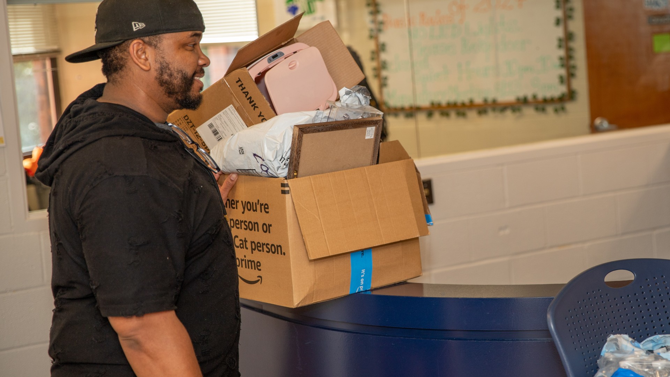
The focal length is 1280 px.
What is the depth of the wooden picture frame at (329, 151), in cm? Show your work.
Edges: (290, 152), (379, 142)
True size ≈ 24.2 cm
Apparent size = √((379 − 290)² + (152 − 142)²) = 90 px
Distance = focal length × true size ÷ apparent size = 1280 × 24.2 ÷ 90 = 344.2 cm
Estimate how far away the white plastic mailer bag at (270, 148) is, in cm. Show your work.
Edges: (210, 155), (318, 111)
True size ≈ 31.2 cm
Apparent size = √((318 − 210)² + (155 − 111)²) = 117 px
Distance = focal length × true size ÷ apparent size = 1280 × 31.2 ÷ 117 = 341.3 cm
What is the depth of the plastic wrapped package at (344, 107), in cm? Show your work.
Edges: (313, 118), (382, 113)
True size ≈ 19.2 cm
Apparent size = √((382 − 313)² + (118 − 113)²) = 69 px
Distance = focal length × true size ÷ apparent size = 1280 × 19.2 ÷ 69 = 356.2 cm
